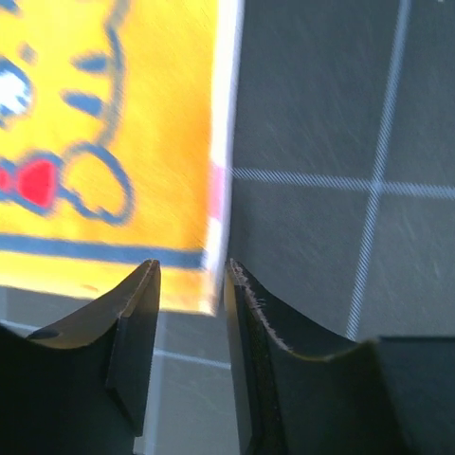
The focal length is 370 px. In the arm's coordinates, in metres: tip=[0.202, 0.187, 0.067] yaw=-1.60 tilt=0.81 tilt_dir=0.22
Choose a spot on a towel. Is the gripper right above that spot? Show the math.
Towel: pixel (62, 137)
Spot straight below the gripper: (216, 251)
Gap right in the image ≈ -0.089 m
Gap up in the image ≈ 0.061 m
Image right, in the arm's axes = (cos(yaw), sin(yaw)) = (cos(-1.60), sin(-1.60)) = (-0.029, -1.000)
Image up, in the arm's axes = (-sin(yaw), cos(yaw)) = (1.000, -0.029)
Move = gap right × image right + gap up × image up = -0.089 × (-0.029, -1.000) + 0.061 × (1.000, -0.029) = (0.064, 0.087) m
Goal = tip + move = (0.202, 0.187) + (0.064, 0.087) = (0.266, 0.274) m
Distance to move = √(0.064² + 0.087²) = 0.108 m
Lined up (within 0.02 m)? 0.108 ≥ 0.02, so no
